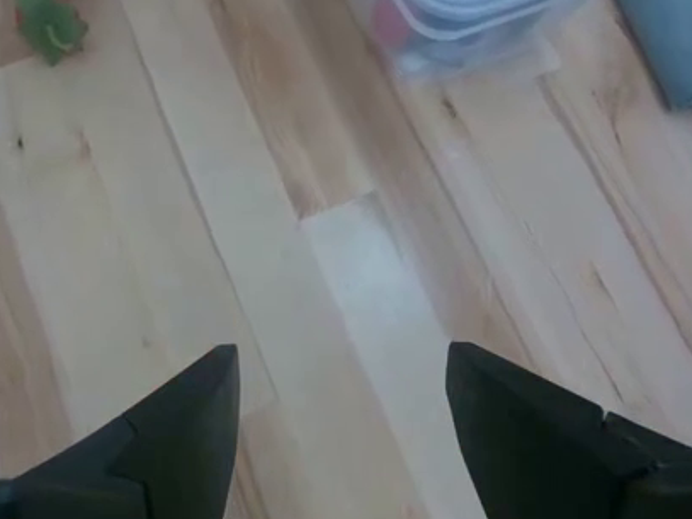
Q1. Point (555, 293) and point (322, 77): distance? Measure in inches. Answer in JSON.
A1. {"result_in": 6.6}

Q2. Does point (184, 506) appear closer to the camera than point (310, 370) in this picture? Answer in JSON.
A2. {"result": true}

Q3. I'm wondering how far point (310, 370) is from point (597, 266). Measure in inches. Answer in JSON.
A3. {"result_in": 6.2}

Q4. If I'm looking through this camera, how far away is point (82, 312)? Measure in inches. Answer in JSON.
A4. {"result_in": 10.2}

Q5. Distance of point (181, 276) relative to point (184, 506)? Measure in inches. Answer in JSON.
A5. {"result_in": 8.4}

